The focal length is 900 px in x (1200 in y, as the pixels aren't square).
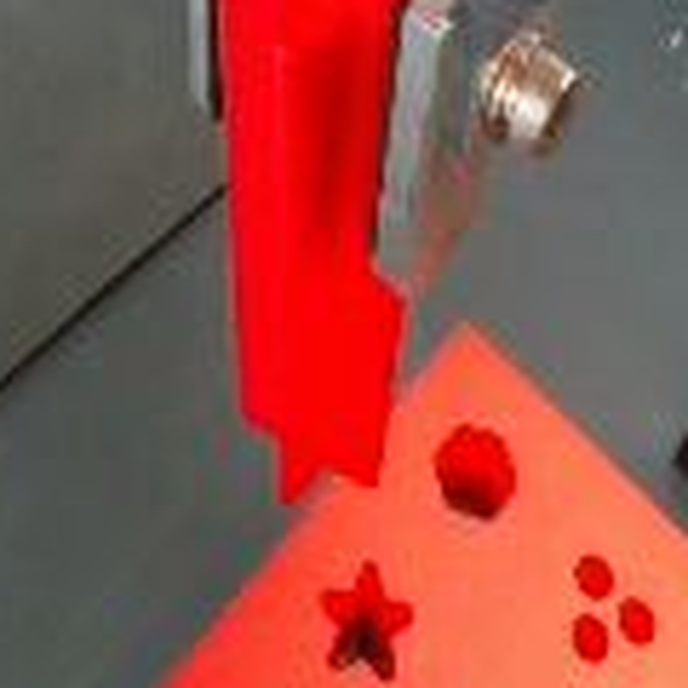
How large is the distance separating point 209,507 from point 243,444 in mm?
30

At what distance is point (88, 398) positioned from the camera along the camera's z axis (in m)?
0.451

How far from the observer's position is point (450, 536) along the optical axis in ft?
1.235

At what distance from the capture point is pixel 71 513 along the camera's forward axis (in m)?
0.424

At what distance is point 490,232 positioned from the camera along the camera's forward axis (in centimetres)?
50.6

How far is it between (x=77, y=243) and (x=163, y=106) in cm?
7.4

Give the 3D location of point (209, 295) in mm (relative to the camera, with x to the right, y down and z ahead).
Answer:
(-73, -20, 482)

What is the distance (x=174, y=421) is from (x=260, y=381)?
0.916 feet

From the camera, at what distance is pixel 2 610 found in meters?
0.401

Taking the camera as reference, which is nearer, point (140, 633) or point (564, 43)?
point (140, 633)

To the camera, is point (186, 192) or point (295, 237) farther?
point (186, 192)

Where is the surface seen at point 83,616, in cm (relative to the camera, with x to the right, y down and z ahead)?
(-11.9, 9.3, 40.2)

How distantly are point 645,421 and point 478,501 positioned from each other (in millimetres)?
95

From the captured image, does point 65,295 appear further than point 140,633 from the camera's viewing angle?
Yes

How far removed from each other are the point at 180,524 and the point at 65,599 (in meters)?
0.059

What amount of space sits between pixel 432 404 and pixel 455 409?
1.0 cm

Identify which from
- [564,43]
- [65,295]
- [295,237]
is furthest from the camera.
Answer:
[564,43]

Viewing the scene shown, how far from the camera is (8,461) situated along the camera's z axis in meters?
0.433

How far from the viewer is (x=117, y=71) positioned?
0.462 metres

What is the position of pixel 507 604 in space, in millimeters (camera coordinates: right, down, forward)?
(64, 78, 364)

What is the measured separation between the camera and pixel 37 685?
1.273 ft

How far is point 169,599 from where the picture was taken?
0.409 m

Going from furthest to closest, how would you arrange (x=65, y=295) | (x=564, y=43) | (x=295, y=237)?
(x=564, y=43) > (x=65, y=295) > (x=295, y=237)
